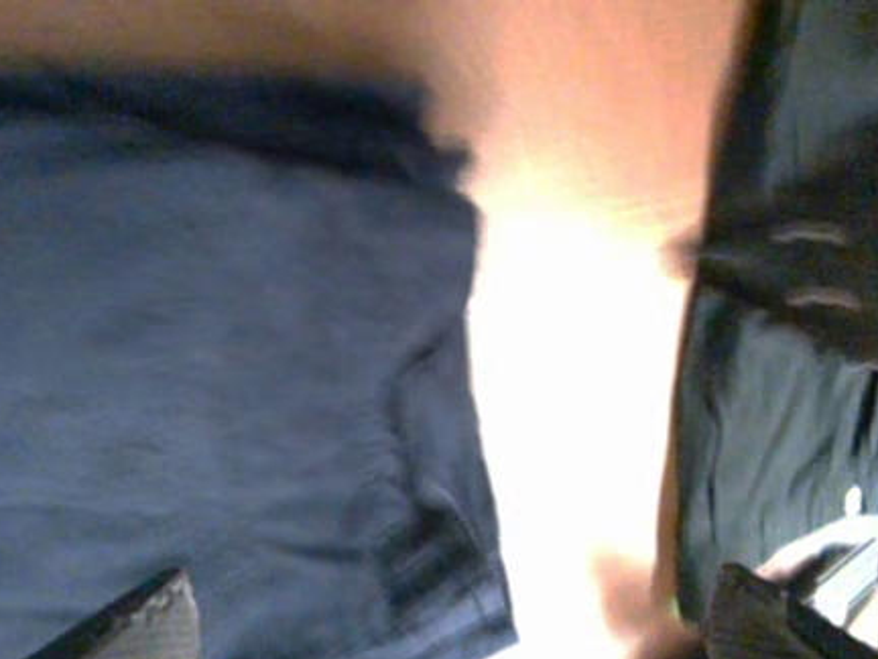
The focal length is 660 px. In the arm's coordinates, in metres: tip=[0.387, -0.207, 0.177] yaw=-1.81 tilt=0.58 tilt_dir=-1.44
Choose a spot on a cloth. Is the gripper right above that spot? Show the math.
Cloth: at (141, 263)
Where the gripper would land: (197, 346)
Gap right in the image: about -0.016 m
Gap up in the image: about 0.032 m
Image right, in the arm's axes = (cos(yaw), sin(yaw)) = (cos(-1.81), sin(-1.81)) = (-0.237, -0.972)
Image up, in the arm's axes = (-sin(yaw), cos(yaw)) = (0.972, -0.237)
Move = gap right * image right + gap up * image up = -0.016 * (-0.237, -0.972) + 0.032 * (0.972, -0.237) = (0.035, 0.008) m
Goal = tip + move = (0.387, -0.207) + (0.035, 0.008) = (0.422, -0.199) m
Length of the move = sqrt(0.035^2 + 0.008^2) = 0.036 m
Lined up (within 0.02 m)? 0.036 >= 0.02, so no
